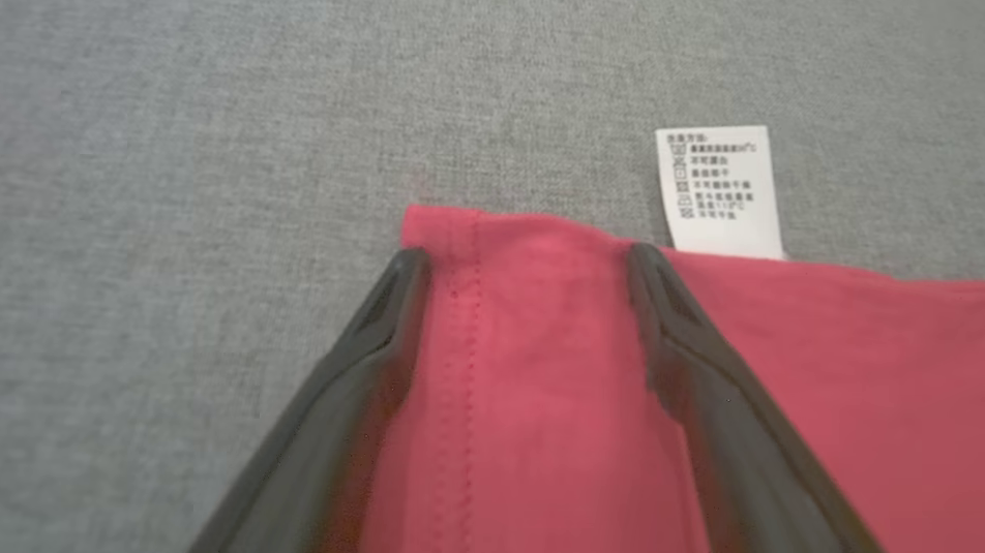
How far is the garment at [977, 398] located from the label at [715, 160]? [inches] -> Roughly 3.0 inches in a straight line.
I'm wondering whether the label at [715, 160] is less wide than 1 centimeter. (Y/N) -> N
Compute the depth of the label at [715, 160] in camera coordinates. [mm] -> Its depth is about 116 millimeters.
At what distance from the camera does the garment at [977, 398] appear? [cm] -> Roughly 10.6 centimeters from the viewpoint.
